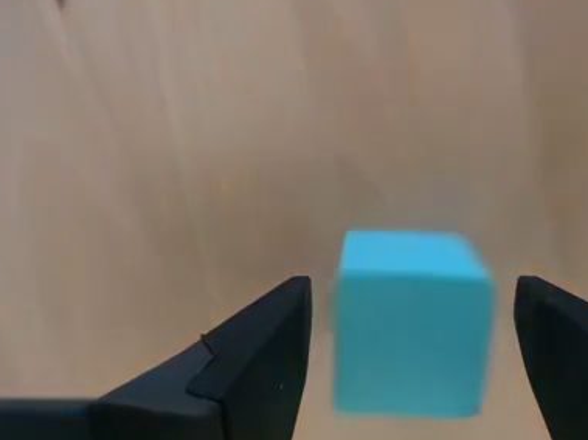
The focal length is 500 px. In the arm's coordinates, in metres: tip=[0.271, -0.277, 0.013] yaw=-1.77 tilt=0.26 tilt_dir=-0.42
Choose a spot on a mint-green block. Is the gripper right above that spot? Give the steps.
Mint-green block: at (411, 323)
Going straight down, the gripper lands at: (409, 304)
Gap right in the image ≈ -0.002 m
Gap up in the image ≈ 0.000 m
Image right, in the arm's axes = (cos(yaw), sin(yaw)) = (cos(-1.77), sin(-1.77)) = (-0.198, -0.980)
Image up, in the arm's axes = (-sin(yaw), cos(yaw)) = (0.980, -0.198)
Move = gap right × image right + gap up × image up = -0.002 × (-0.198, -0.980) + 0.000 × (0.980, -0.198) = (0.000, 0.002) m
New position = tip + move = (0.271, -0.277) + (0.000, 0.002) = (0.271, -0.275) m
Length of the move = √(0.000² + 0.002²) = 0.002 m
Lined up (within 0.02 m)? 0.002 < 0.02, so yes
